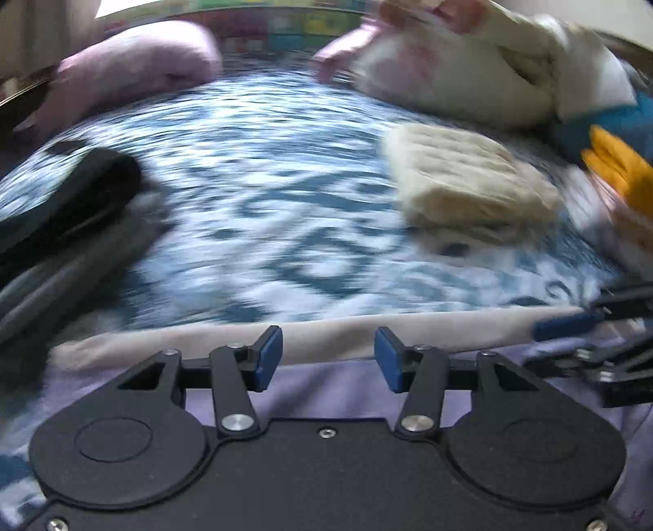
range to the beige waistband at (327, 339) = 0.182 m.
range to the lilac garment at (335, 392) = 0.162 m.
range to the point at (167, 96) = 0.734 m.
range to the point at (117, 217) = 0.213 m.
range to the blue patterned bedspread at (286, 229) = 0.281 m.
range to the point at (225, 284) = 0.226 m.
